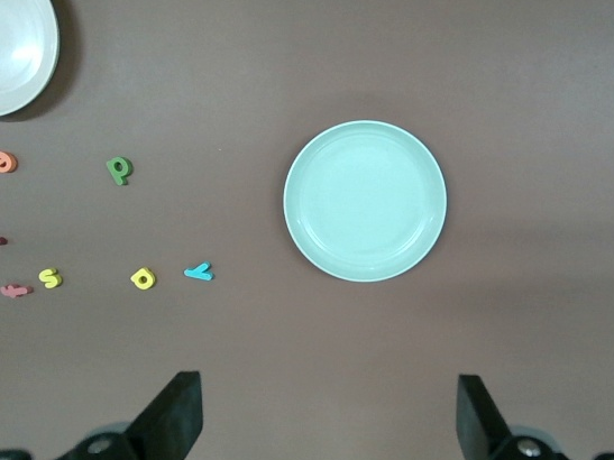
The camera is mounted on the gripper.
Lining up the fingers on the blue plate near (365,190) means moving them 0.019 m to the right and 0.060 m up.
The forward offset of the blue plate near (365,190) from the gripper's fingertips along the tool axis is 0.394 m.
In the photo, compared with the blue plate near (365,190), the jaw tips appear lower.
